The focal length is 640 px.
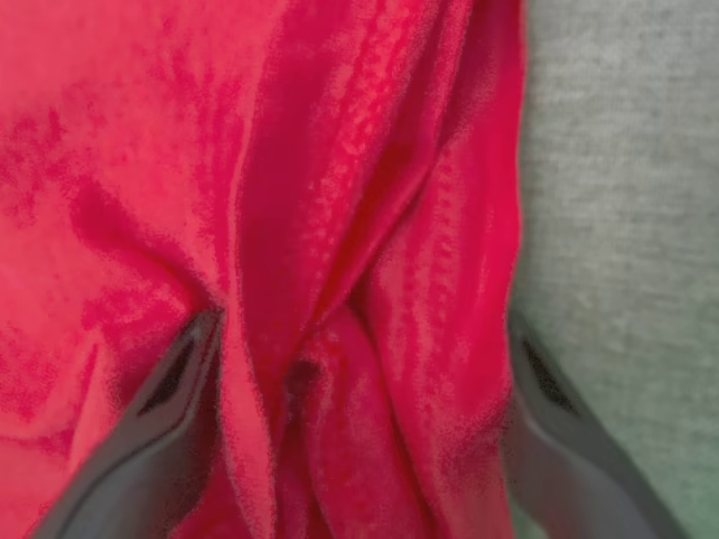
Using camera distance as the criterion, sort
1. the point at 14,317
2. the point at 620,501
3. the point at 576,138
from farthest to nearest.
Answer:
the point at 14,317 > the point at 576,138 > the point at 620,501

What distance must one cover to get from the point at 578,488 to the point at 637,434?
2.1 centimetres

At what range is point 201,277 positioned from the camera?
0.341 ft

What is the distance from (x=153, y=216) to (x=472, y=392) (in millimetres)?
59

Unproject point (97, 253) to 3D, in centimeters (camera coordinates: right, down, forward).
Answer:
(-4.5, -0.3, 10.7)

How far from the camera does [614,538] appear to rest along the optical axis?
0.07 metres

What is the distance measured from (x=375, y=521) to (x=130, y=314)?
5.3 cm

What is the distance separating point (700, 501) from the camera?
3.40 inches

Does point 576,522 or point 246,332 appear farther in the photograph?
point 246,332

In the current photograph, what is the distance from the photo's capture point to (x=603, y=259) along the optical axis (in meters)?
0.09

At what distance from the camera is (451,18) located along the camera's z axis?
0.283 ft

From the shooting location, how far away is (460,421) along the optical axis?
92 millimetres

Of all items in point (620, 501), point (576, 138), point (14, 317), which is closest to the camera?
point (620, 501)

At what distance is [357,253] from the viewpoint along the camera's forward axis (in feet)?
0.31

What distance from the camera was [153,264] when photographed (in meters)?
0.11

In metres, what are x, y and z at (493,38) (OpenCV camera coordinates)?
(0.019, -0.033, 0.090)

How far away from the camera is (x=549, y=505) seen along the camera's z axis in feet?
0.26

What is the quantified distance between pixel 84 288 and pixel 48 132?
2.7 centimetres

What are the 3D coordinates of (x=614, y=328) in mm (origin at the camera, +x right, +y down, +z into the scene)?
(36, 8, 90)

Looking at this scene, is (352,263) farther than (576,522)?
Yes

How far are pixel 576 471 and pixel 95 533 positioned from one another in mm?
55

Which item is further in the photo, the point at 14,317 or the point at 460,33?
the point at 14,317

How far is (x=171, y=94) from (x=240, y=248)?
2.8 cm
